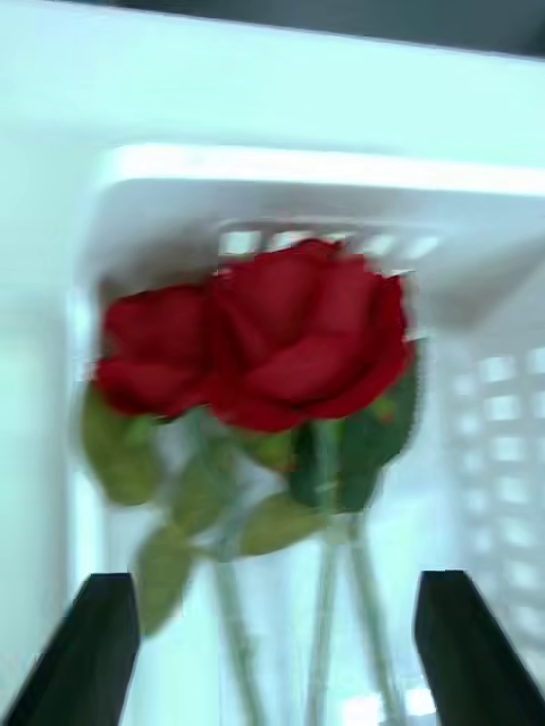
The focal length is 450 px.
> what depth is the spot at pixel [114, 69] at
~29.6 centimeters
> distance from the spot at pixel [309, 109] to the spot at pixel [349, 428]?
~23.1 centimeters
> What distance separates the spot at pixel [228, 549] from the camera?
~24.9 centimeters
